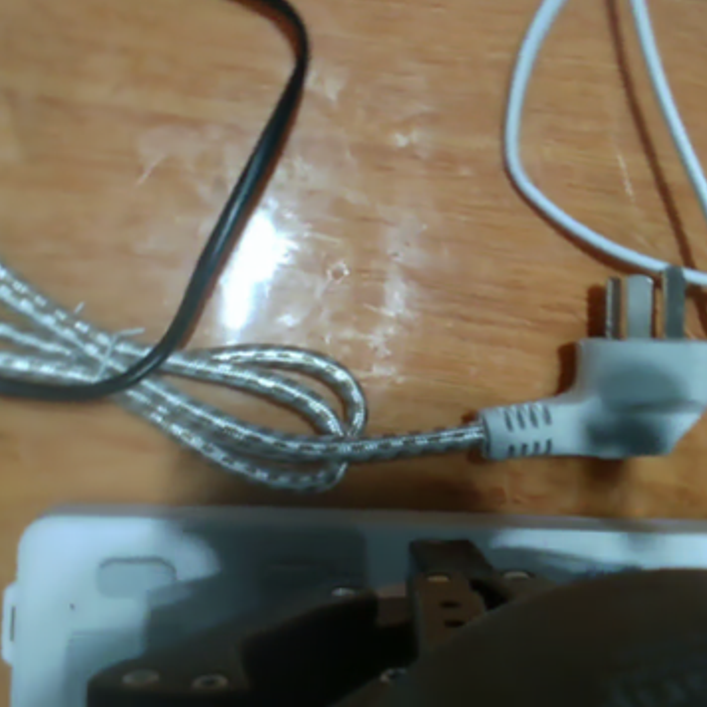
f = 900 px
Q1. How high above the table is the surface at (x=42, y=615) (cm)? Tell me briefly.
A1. Its height is 3.0 centimeters.

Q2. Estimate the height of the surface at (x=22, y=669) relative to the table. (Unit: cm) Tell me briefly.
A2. Its height is 2.9 centimeters.

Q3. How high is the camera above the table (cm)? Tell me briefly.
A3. It's 26.9 centimeters up.

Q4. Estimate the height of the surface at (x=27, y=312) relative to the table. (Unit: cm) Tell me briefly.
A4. Its height is 1.9 centimeters.

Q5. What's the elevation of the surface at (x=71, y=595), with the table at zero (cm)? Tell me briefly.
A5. It's 3.0 centimeters up.

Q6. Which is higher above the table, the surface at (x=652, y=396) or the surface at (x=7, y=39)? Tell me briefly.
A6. It's the surface at (x=652, y=396).

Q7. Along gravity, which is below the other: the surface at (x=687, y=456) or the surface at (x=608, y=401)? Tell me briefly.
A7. It's the surface at (x=687, y=456).

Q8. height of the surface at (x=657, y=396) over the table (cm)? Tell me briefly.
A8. Its height is 3.1 centimeters.

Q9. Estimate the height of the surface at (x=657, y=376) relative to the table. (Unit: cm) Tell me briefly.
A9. Its height is 3.2 centimeters.

